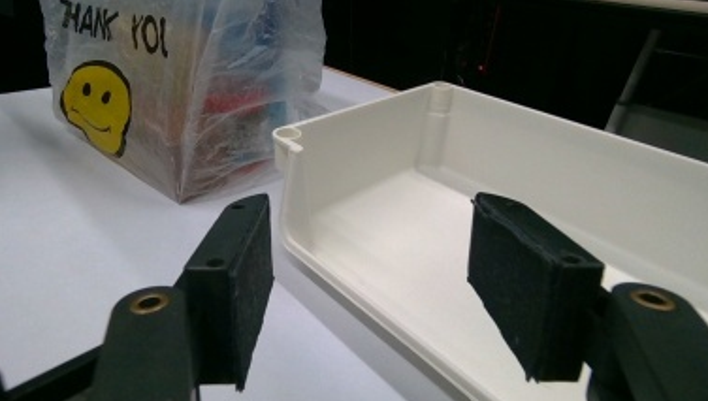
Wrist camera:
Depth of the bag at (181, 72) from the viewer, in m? Around 0.287m.
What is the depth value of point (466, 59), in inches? Depth: 81.2in.
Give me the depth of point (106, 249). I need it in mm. Estimated at 277mm.
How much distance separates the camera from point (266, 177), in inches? About 14.3in.
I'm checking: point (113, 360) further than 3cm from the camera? Yes
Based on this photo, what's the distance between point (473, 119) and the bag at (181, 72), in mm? approx 245mm
